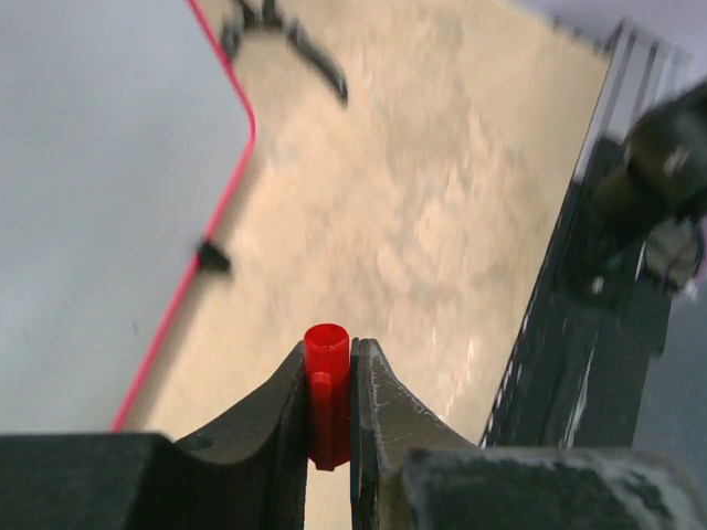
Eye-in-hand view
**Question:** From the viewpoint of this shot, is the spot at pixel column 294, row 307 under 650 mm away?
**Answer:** Yes

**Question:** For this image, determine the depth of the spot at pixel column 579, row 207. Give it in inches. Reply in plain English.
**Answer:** The spot at pixel column 579, row 207 lies at roughly 17.6 in from the camera.

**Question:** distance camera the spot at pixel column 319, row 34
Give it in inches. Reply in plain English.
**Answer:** The spot at pixel column 319, row 34 is at a depth of 18.8 in.

